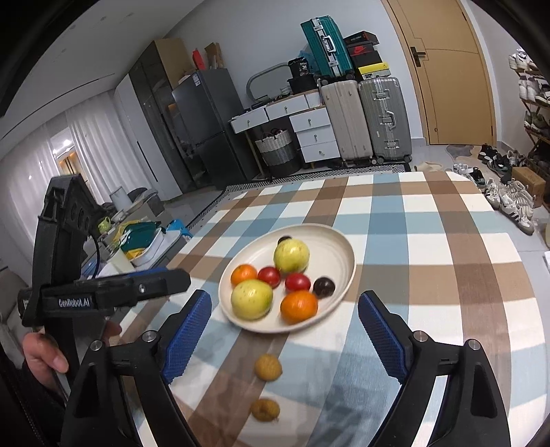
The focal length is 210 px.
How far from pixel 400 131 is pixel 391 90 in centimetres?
34.8

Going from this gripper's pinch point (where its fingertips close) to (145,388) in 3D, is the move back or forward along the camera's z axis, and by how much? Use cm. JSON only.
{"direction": "back", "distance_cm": 8.3}

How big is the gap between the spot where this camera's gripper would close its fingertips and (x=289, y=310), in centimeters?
9.3

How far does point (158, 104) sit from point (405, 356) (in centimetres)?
317.6

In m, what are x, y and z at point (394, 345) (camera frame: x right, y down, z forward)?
(0.045, 0.045, 0.071)

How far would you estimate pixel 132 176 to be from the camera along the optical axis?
2760 mm

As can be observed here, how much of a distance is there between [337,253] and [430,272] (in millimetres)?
136

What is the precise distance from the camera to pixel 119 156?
8.177 ft

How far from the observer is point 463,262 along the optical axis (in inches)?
8.07

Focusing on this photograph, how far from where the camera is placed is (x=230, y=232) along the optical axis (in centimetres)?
48.1

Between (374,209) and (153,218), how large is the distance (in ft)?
4.752

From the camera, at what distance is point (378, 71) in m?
1.173

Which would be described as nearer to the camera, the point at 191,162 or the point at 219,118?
the point at 219,118

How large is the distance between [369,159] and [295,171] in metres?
0.736

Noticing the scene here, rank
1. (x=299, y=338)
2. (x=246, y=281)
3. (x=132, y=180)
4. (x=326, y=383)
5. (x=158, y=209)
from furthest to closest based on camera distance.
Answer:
1. (x=132, y=180)
2. (x=158, y=209)
3. (x=246, y=281)
4. (x=299, y=338)
5. (x=326, y=383)

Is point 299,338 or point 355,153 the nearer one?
point 299,338

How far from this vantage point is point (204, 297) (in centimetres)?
10.9

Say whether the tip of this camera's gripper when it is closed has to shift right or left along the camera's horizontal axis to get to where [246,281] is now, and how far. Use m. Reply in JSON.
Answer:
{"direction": "left", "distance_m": 0.047}

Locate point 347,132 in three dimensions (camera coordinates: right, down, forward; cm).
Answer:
(52.1, -88.1, 155.7)

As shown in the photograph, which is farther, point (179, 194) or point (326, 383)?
point (179, 194)

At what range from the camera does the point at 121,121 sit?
233.4 cm

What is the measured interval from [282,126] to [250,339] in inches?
86.05

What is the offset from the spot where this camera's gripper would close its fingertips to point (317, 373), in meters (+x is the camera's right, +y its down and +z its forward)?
(0.031, 0.098, 0.049)

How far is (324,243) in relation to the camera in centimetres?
32.4

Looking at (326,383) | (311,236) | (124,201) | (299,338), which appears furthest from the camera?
(124,201)

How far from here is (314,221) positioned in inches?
15.82

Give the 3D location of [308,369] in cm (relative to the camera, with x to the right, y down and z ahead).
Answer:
(2.4, 13.3, 18.5)
